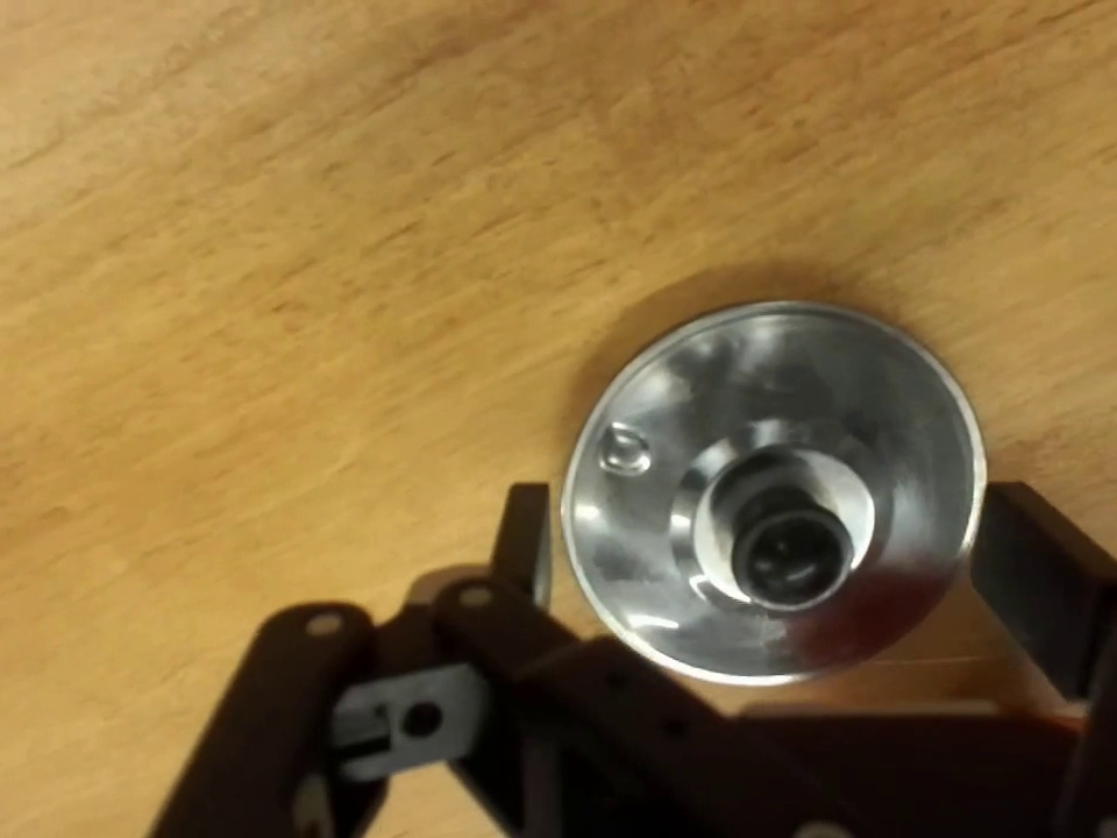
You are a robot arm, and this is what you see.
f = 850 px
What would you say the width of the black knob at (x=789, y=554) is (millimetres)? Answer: 23 millimetres
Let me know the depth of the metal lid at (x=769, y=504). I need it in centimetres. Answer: 16.8 centimetres
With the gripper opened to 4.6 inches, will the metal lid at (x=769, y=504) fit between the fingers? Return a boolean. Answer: true
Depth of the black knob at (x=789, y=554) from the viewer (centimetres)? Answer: 16.8 centimetres
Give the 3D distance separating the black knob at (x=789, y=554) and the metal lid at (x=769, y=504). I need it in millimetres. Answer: 11 millimetres
